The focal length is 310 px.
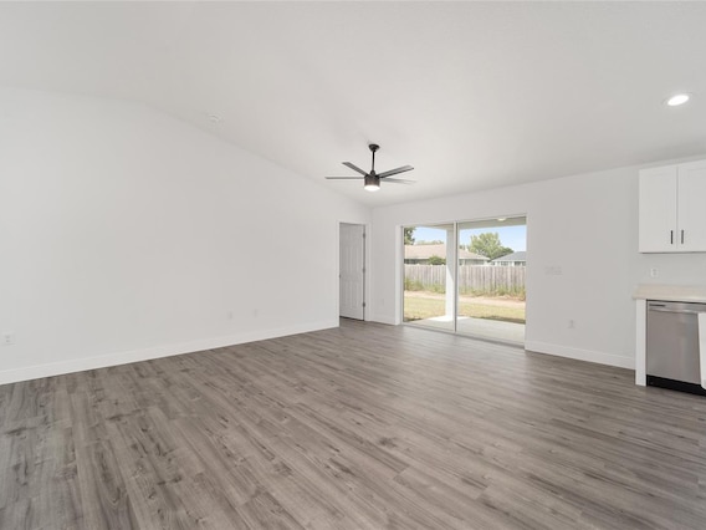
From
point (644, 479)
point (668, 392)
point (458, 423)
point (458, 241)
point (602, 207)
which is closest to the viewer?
point (644, 479)

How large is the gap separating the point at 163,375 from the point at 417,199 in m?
5.23

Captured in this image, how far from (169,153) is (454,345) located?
17.5 feet

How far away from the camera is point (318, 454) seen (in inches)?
85.8

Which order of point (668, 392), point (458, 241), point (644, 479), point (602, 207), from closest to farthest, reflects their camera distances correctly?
1. point (644, 479)
2. point (668, 392)
3. point (602, 207)
4. point (458, 241)

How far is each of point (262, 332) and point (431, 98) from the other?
177 inches

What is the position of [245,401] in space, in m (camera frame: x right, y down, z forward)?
(-1.07, 1.35, 3.04)

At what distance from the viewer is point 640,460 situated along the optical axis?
2.10 metres

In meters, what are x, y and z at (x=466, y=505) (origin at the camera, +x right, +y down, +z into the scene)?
(0.63, 1.34, 1.71)

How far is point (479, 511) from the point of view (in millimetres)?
1666

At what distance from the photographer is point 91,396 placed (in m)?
3.19

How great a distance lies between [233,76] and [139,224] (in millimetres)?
2468

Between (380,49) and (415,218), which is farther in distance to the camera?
(415,218)

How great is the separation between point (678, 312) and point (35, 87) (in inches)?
308

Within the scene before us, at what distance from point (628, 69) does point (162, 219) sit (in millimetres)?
5542

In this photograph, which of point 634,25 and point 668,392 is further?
point 668,392

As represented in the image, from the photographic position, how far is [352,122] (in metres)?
3.89

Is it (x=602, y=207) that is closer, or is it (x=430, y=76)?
(x=430, y=76)

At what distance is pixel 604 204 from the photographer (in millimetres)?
4163

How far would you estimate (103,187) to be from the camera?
13.5ft

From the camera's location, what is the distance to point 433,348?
15.9ft

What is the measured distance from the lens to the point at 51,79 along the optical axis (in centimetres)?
360

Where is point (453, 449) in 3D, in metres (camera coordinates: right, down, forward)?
(0.73, 1.34, 2.23)
